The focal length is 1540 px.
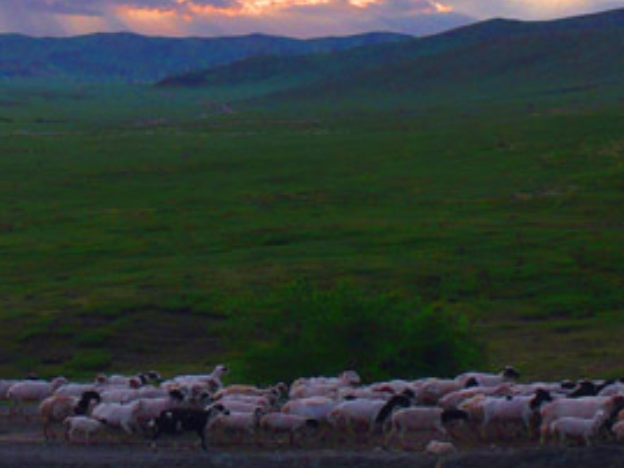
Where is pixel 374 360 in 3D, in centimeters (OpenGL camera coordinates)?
(130, -266, -3286)

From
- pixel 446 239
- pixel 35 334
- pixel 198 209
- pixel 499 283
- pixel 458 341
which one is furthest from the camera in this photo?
pixel 198 209

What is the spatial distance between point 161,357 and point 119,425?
16.1m

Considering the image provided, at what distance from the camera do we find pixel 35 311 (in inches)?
1779

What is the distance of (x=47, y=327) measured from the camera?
4277 centimetres

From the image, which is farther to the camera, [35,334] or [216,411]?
[35,334]

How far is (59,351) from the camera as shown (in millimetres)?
40509

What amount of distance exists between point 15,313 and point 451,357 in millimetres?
16342

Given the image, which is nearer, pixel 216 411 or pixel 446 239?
pixel 216 411

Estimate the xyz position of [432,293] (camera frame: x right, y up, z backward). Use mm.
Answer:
(3814, -1872, -49586)

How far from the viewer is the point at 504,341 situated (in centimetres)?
4203

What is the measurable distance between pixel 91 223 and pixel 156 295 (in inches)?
1087

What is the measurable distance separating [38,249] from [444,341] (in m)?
33.1

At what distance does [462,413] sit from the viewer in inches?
942

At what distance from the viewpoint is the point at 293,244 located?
62.0 meters

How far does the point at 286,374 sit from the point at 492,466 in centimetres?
1369

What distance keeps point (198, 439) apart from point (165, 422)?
0.91 meters

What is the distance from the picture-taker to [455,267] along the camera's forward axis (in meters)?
53.7

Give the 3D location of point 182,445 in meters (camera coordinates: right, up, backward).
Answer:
(-1.99, -3.23, -23.58)

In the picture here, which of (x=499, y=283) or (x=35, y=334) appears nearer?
(x=35, y=334)

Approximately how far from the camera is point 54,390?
2890 cm

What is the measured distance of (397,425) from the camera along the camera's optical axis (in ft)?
78.1

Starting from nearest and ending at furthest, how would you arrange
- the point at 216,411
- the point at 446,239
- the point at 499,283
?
the point at 216,411 < the point at 499,283 < the point at 446,239
